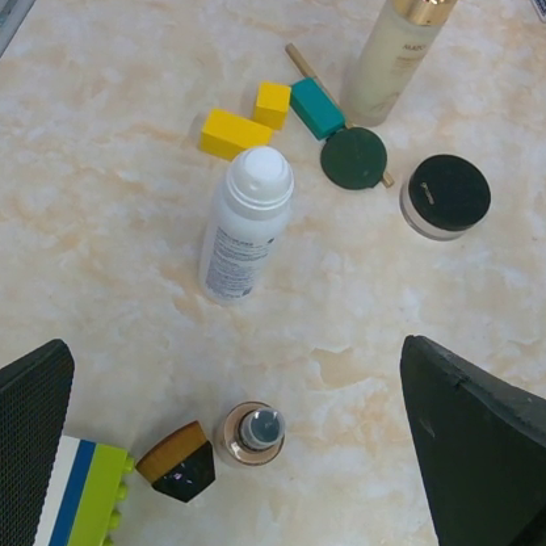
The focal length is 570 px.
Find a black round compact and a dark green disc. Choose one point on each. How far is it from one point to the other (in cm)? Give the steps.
Black round compact: pixel (445, 192), depth ≈ 42.7 cm
Dark green disc: pixel (352, 155), depth ≈ 45.1 cm
Gap in the image plane ≈ 7.3 cm
Depth gap = 45.1 - 42.7 = 2.4 cm
Total distance = √(gap in the image plane² + depth gap²) = √(7.3² + 2.4²) = 7.7 cm
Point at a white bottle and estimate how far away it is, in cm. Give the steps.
Position in the image: (248, 221)
Opposite edges: (211, 208), (275, 239)
Apparent span = √((275 - 211)² + (239 - 208)²) = 71 px
Real span ≈ 3.7 cm
Depth = focal length × real span / apparent span = 570 × 3.7 / 71 = 29.7 cm
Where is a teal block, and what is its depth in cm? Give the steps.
Position in the image: (318, 112)
Opposite edges: (295, 83), (334, 131)
Apparent span = √((334 - 295)² + (131 - 83)²) = 62 px
Real span ≈ 5.2 cm
Depth = focal length × real span / apparent span = 570 × 5.2 / 62 = 47.8 cm
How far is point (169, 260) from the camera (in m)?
0.411
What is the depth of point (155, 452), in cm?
34.1
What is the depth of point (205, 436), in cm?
35.5
